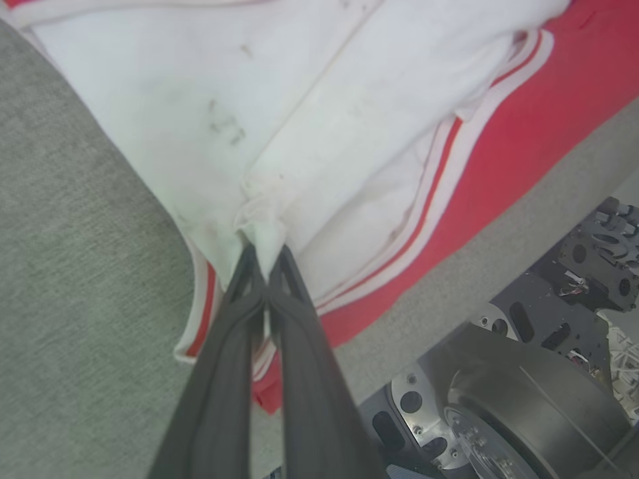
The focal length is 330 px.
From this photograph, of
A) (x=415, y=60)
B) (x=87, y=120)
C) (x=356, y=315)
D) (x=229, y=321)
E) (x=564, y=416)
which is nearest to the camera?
(x=229, y=321)

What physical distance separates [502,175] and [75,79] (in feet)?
0.552

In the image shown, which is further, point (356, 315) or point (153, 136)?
point (356, 315)

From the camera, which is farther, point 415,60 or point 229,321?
point 415,60

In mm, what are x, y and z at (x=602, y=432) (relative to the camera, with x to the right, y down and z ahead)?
(207, 143, 256)

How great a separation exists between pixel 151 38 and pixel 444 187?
11.7cm

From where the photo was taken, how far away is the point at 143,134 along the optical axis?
9.9cm

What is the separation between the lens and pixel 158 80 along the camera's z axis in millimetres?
97

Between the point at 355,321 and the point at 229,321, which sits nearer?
the point at 229,321

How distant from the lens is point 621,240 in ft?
1.398

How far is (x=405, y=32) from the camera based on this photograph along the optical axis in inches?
4.40

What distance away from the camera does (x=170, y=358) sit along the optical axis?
11.3 cm

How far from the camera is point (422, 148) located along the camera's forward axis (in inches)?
4.98

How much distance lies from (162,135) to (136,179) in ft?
0.055

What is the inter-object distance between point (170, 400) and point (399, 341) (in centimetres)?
10.2

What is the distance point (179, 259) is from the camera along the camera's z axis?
109mm

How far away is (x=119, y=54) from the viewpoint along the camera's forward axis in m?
0.092

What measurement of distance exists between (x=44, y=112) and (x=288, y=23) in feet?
0.270

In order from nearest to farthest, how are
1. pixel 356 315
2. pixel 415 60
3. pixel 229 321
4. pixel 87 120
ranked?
1. pixel 229 321
2. pixel 87 120
3. pixel 415 60
4. pixel 356 315

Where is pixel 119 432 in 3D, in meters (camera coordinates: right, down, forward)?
(-0.071, 0.070, 0.110)

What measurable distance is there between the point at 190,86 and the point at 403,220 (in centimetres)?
9.1

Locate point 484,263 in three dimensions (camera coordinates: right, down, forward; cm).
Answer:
(7.9, 1.1, 16.6)

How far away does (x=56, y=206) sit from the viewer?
0.302 ft
